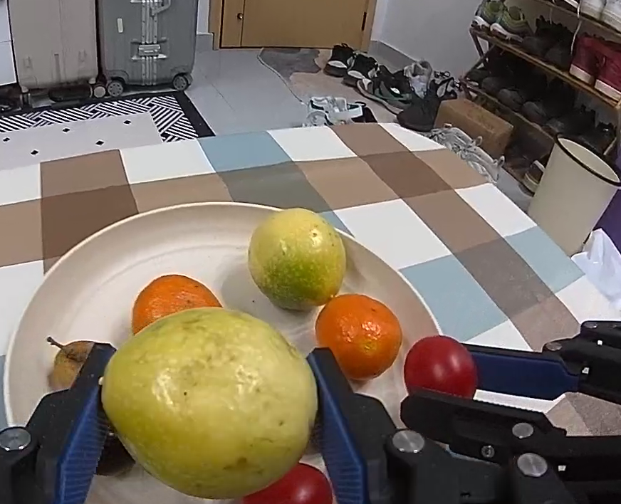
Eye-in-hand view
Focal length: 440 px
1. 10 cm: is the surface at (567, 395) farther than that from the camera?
yes
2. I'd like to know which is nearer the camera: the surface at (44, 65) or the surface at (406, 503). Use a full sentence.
For the surface at (44, 65) versus the surface at (406, 503), closer to the camera is the surface at (406, 503).
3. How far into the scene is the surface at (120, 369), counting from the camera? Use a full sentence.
The range from the camera to the surface at (120, 369) is 9.1 cm.
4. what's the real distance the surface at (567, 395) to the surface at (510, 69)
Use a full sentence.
The surface at (567, 395) and the surface at (510, 69) are 194.0 cm apart.
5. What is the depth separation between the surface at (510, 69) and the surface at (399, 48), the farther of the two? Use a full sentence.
The distance from the camera to the surface at (399, 48) exceeds that to the surface at (510, 69) by 81.5 cm.
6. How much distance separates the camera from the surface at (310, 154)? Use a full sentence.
The surface at (310, 154) appears at a camera distance of 43.6 cm.
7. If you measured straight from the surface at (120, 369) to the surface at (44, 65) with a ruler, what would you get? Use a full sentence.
As the crow flies, the surface at (120, 369) to the surface at (44, 65) is 182.0 cm.
